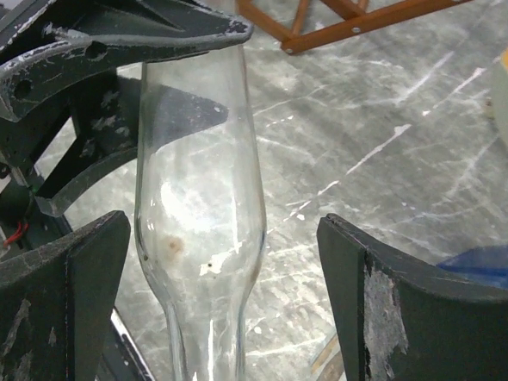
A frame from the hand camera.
**How far in front of the end effector tip, along its axis, is the bottle?**
0.4 inches.

**In this wrist-cam shot, is the bottle on the left or the right side of the fingers?
(A) left
(B) right**
(A)

